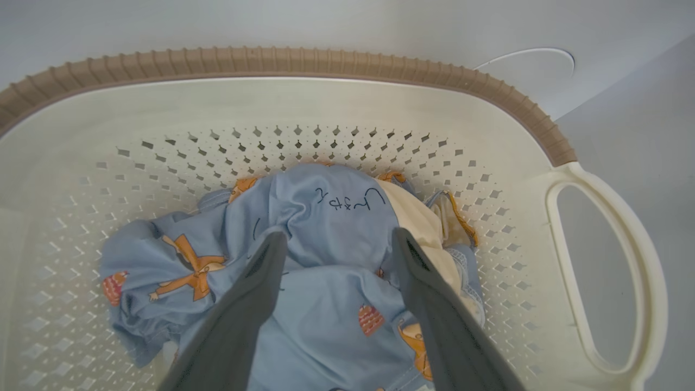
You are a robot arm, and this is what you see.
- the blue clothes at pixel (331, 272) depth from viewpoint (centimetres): 16.0
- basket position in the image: (271, 59)
